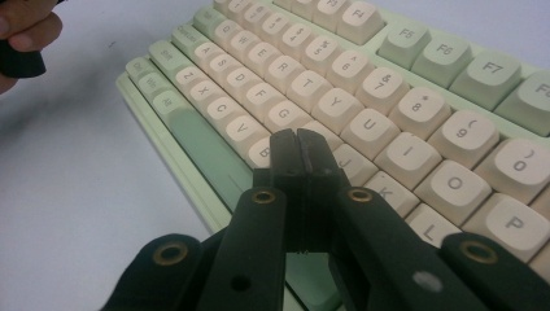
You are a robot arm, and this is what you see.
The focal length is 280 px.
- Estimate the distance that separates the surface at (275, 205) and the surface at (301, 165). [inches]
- 0.7 in
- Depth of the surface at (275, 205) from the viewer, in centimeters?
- 7.0 cm
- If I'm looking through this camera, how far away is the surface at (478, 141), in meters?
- 0.097 m
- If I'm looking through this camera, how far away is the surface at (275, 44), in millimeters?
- 158 mm
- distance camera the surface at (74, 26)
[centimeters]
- 29.4 cm
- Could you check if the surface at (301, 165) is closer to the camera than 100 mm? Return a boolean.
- true
